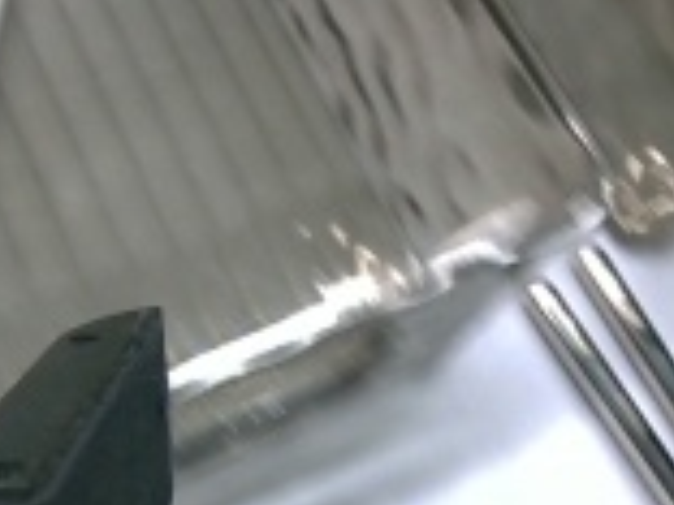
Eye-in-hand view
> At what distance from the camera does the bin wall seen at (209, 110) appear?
8.7 inches
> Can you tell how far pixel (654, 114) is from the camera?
7.7 inches
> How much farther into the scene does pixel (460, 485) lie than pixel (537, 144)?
1.7 inches
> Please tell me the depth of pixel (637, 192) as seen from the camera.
8.4 inches
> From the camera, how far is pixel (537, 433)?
8.0 inches
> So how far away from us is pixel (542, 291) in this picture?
8.6 inches
